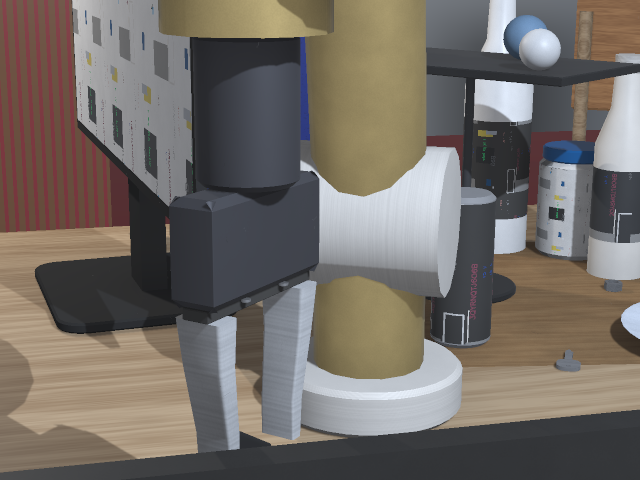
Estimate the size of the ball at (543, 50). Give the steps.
True size ≈ 3.5 cm
Endpoints: (519, 50), (560, 50)
Size in the image = 560 - 519 = 41 px
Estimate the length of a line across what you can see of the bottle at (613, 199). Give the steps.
True size ≈ 19.9 cm
Endpoints: (613, 87), (613, 279)
Size in the image = 279 - 87 = 192 px
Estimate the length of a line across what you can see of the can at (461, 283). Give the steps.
True size ≈ 13.8 cm
Endpoints: (459, 347), (466, 187)
Size in the image = √((466 - 459)² + (347 - 187)²) = 160 px
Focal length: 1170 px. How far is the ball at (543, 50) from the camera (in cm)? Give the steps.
Depth = focal length · true size / size in the image = 1170 · 3.5 / 41 = 99.9 cm
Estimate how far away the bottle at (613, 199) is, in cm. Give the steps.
Depth = focal length · true size / size in the image = 1170 · 19.9 / 192 = 121.3 cm
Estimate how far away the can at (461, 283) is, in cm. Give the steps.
Depth = focal length · true size / size in the image = 1170 · 13.8 / 160 = 100.9 cm
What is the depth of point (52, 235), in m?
1.398
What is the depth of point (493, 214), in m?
1.000
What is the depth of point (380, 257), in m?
0.818
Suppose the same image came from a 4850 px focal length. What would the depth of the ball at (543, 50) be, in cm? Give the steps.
Depth = focal length · true size / size in the image = 4850 · 3.5 / 41 = 414.0 cm
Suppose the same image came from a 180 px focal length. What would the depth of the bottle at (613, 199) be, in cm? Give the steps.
Depth = focal length · true size / size in the image = 180 · 19.9 / 192 = 18.7 cm
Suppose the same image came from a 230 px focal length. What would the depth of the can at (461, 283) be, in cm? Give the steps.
Depth = focal length · true size / size in the image = 230 · 13.8 / 160 = 19.8 cm
